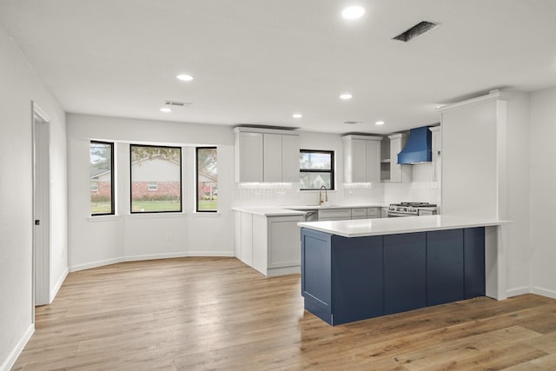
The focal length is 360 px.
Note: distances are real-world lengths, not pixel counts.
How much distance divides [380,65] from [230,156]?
12.7 feet

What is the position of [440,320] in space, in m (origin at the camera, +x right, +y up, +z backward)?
(1.62, -1.34, -3.55)

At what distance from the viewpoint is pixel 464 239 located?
416 cm

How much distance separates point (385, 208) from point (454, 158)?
272cm

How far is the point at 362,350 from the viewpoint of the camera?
2.89 metres

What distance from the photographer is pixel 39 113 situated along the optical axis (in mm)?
3676

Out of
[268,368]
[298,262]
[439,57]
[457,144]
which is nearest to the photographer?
[268,368]

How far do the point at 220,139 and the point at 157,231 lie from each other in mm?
2043

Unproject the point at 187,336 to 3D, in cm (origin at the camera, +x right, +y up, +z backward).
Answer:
(-80, -134, -317)

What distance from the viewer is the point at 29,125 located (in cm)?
326

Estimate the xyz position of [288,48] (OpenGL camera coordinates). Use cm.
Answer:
(9, 113, -294)

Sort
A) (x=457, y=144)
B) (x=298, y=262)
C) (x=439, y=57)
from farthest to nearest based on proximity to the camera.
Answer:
(x=298, y=262) > (x=457, y=144) > (x=439, y=57)

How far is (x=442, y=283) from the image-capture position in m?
4.03

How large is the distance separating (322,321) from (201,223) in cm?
378

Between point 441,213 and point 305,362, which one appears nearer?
point 305,362

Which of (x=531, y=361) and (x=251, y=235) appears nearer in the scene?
(x=531, y=361)

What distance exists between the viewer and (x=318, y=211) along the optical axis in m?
6.75

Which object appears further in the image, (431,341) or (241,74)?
(241,74)

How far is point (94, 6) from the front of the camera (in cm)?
224

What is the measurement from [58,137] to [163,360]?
355cm

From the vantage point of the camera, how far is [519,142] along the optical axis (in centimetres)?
434

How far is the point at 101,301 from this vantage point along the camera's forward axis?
164 inches

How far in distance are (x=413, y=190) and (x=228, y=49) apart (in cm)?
552
